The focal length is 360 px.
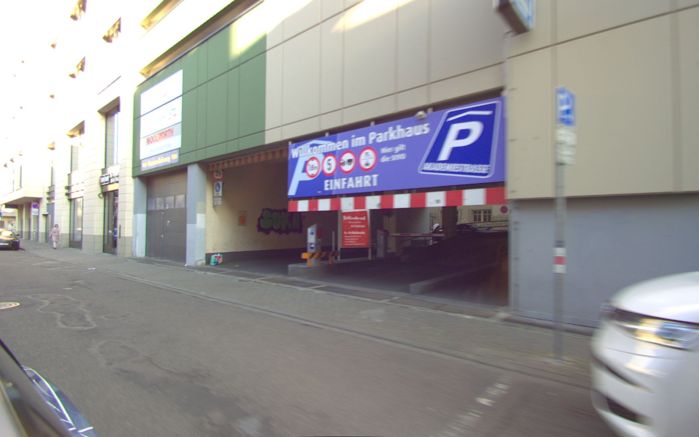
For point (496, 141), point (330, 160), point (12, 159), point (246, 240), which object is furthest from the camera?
point (12, 159)

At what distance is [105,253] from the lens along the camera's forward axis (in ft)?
70.5

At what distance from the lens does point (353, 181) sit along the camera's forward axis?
8.80 m

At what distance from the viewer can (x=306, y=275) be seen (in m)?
10.8

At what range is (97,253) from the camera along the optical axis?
21.6m

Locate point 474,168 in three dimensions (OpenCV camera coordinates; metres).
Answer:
(2.45, -0.88, 6.82)

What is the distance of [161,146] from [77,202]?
1709cm

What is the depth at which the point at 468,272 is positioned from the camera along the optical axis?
10181 mm

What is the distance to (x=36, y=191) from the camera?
3163 centimetres

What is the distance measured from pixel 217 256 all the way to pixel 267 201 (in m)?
3.59

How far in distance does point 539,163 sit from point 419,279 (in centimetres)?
505

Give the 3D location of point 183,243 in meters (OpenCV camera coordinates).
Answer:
(-6.86, 1.08, 15.52)

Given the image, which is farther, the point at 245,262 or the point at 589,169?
the point at 245,262

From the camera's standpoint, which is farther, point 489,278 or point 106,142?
point 106,142

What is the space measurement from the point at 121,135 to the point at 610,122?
2075 centimetres

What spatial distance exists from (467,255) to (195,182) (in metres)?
11.3

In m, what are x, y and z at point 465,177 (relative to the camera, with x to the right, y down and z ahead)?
(2.31, -0.73, 6.94)

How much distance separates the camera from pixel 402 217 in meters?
15.2

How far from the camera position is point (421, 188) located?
7.55 m

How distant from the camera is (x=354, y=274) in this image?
37.1 ft

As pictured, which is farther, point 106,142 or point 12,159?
point 12,159

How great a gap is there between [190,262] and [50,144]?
25.8m

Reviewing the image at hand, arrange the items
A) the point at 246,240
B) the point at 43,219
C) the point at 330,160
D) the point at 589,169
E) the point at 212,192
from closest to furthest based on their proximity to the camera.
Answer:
1. the point at 589,169
2. the point at 330,160
3. the point at 212,192
4. the point at 246,240
5. the point at 43,219
